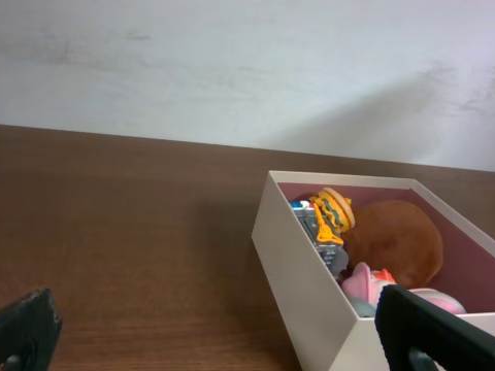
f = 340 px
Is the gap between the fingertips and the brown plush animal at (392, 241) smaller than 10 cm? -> No.
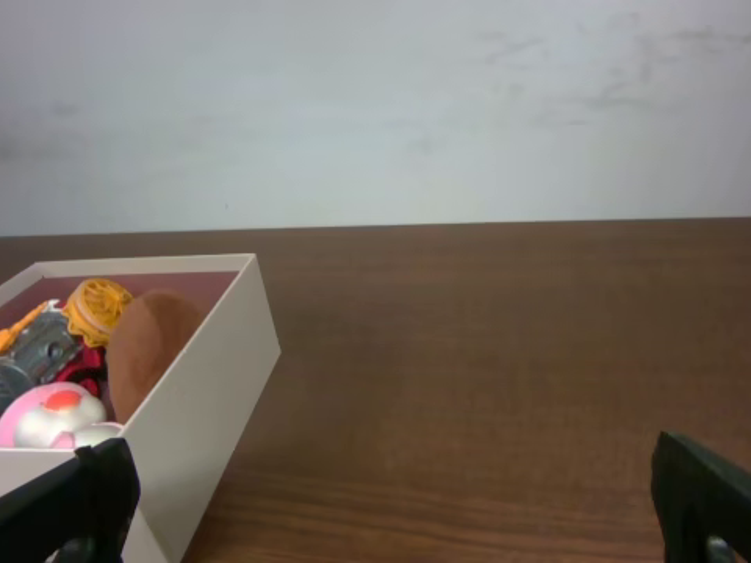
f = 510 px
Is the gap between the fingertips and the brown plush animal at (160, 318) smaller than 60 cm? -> Yes.
